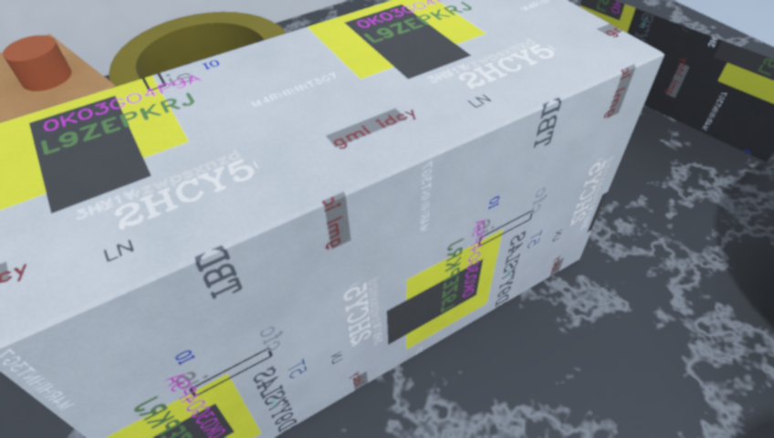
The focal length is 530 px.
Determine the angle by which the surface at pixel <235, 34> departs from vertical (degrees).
0
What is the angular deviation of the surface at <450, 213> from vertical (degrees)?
0
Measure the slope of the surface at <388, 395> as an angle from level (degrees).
0
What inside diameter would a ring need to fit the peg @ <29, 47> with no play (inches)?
0.9
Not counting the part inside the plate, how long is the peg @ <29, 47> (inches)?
0.7
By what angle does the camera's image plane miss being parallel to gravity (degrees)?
49
